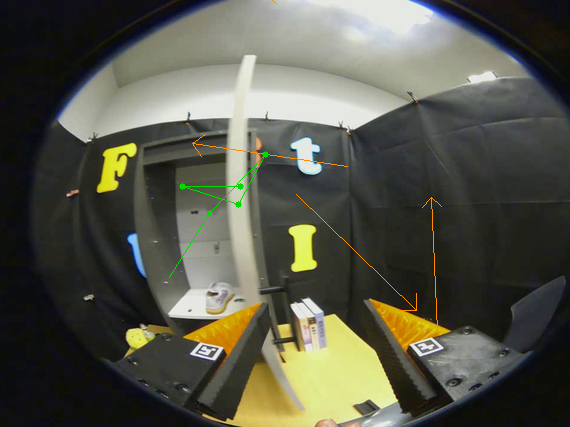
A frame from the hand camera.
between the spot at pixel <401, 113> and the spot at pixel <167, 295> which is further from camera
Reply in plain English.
The spot at pixel <401, 113> lies farther out.
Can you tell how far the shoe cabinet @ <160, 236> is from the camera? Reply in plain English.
The camera is 0.556 metres from the shoe cabinet @ <160, 236>.
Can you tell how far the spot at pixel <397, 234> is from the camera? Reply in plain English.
0.762 metres from the camera.
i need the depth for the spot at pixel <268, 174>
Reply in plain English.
Roughly 1.024 metres from the viewpoint.
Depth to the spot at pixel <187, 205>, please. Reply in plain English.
0.740 metres from the camera.
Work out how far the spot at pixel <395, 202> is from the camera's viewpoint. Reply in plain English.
Somewhere near 0.777 metres.
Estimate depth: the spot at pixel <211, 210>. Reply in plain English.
It's 0.756 metres away.
